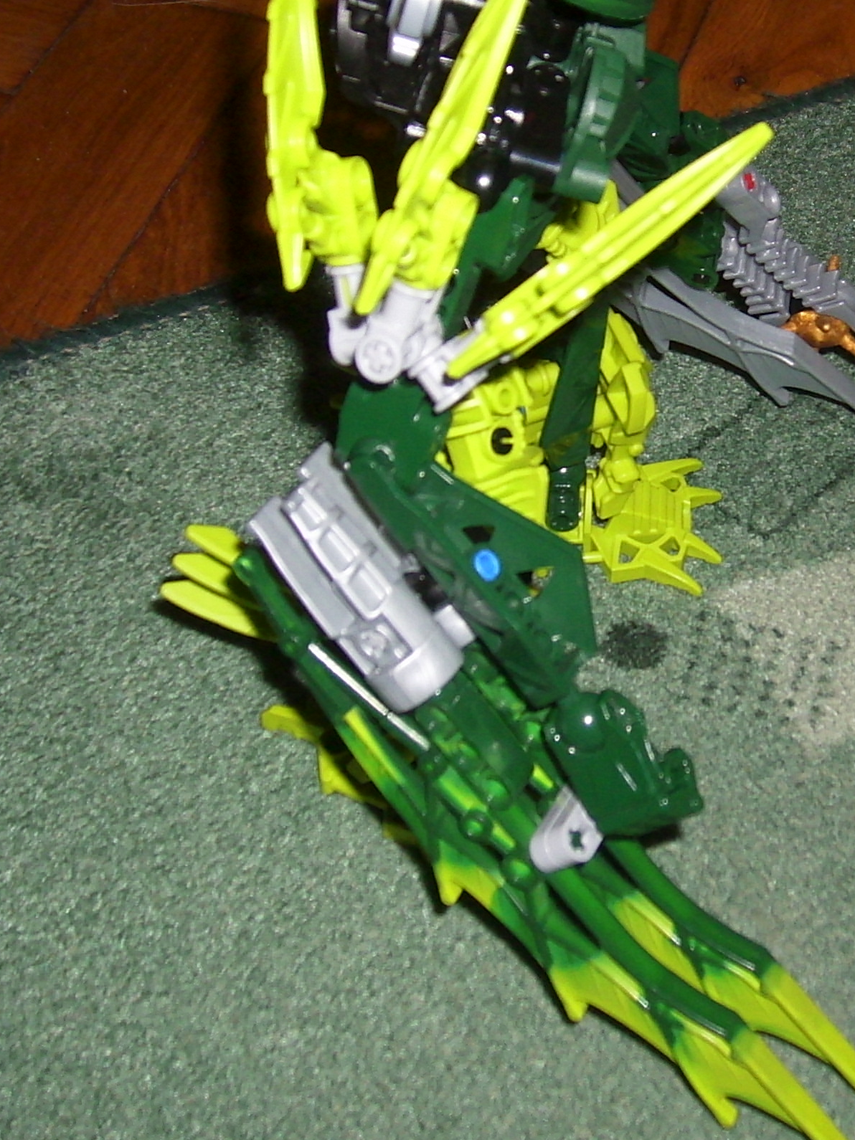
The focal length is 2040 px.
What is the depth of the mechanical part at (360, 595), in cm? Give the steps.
Endpoints: (289, 493), (441, 691)
Actual size ≈ 4.2 cm
Size in the image = sqrt((441 - 289)^2 + (691 - 493)^2) = 250 px
Distance from the camera = focal length * actual size / size in the image = 2040 * 4.2 / 250 = 34.3 cm
